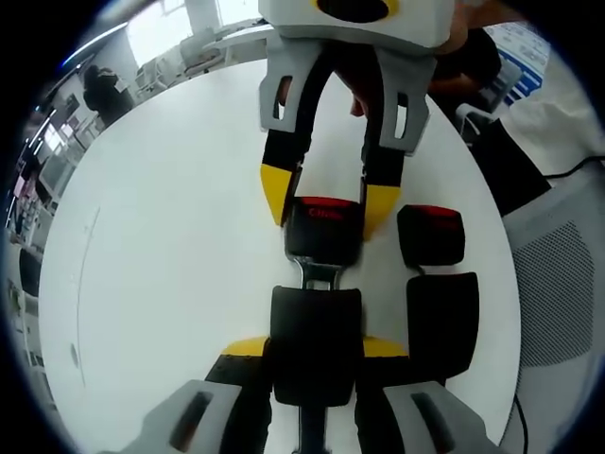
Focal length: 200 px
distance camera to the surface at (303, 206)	13.1 cm
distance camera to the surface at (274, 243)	14.7 cm
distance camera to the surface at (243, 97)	23.4 cm
